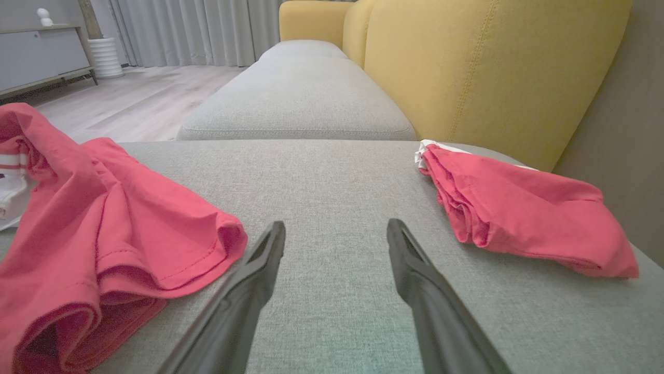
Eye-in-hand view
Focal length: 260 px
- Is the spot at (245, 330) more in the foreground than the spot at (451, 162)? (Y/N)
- Y
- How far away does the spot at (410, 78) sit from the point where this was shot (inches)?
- about 27.6 inches
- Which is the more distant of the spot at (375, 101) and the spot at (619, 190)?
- the spot at (375, 101)
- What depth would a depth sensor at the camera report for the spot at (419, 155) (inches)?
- about 12.2 inches
